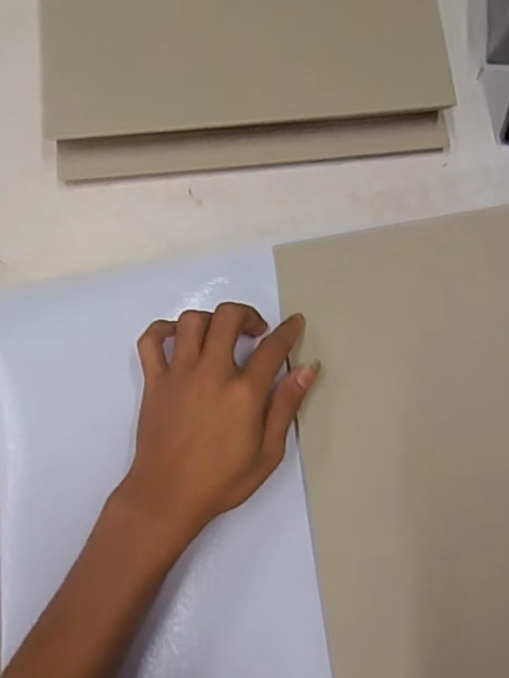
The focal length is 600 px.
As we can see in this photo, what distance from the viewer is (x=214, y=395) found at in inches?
13.59

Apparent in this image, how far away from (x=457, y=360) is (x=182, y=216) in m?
0.23

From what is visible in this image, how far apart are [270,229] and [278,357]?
0.14 meters

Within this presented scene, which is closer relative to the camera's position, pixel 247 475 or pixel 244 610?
pixel 247 475

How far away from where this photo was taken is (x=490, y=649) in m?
0.36

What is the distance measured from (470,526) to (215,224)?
0.935ft

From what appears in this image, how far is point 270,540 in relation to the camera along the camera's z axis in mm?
391

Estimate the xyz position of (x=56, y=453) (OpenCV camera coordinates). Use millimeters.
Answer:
(-139, 80, 413)

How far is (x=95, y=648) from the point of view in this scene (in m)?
0.30

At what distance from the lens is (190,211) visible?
477mm

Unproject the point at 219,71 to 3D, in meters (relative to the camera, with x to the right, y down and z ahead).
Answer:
(-0.029, -0.217, 0.502)

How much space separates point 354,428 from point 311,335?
7.1 centimetres

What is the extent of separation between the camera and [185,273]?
18.10 inches

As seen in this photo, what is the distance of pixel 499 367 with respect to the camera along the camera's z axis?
404mm

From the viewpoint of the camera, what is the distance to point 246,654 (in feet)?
1.23

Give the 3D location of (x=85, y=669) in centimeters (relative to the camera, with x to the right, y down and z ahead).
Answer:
(-8.9, 17.4, 30.2)

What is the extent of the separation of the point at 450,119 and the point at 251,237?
0.627 feet

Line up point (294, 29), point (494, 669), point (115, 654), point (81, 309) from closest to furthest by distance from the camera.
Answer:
point (115, 654)
point (494, 669)
point (81, 309)
point (294, 29)

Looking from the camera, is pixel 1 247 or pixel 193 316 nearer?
pixel 193 316

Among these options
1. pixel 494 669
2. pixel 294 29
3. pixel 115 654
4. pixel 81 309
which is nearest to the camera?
pixel 115 654

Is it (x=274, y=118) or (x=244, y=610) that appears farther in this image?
(x=274, y=118)

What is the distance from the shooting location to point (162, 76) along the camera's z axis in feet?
1.63
